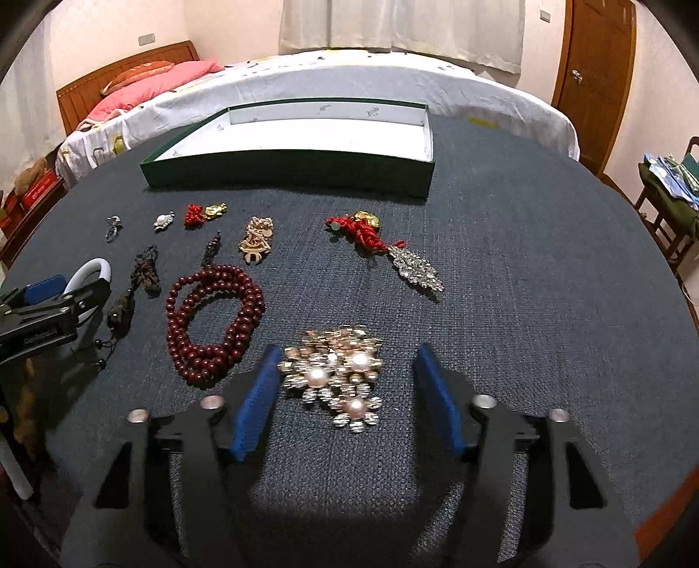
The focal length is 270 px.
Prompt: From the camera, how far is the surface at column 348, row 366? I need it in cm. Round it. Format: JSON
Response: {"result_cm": 11}

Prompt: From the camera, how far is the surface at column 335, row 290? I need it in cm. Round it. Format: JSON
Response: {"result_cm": 15}

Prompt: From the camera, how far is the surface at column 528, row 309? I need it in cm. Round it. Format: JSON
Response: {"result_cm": 14}

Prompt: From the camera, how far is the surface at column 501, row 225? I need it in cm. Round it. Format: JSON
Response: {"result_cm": 19}

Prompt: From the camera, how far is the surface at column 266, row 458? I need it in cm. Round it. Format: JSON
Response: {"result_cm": 9}

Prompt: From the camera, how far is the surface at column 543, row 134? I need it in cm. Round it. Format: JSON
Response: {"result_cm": 43}

